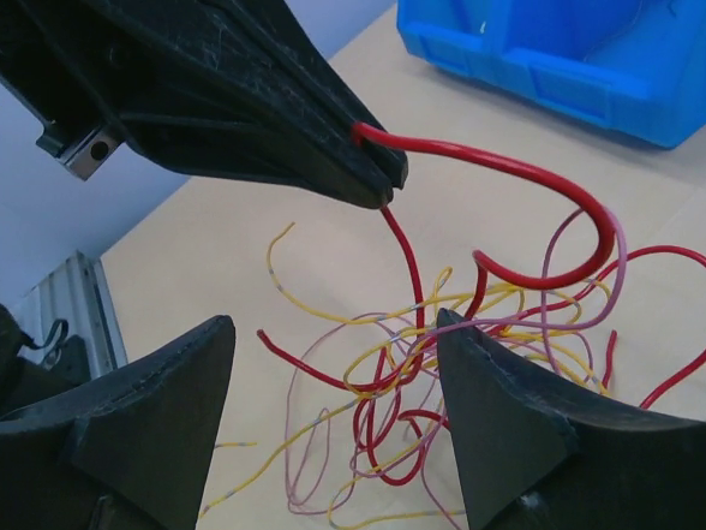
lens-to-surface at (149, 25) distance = 4 inches
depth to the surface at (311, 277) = 15 inches
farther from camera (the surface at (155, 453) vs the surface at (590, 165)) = the surface at (590, 165)
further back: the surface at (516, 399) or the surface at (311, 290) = the surface at (311, 290)
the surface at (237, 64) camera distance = 4 inches
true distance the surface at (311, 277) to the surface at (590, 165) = 9 inches
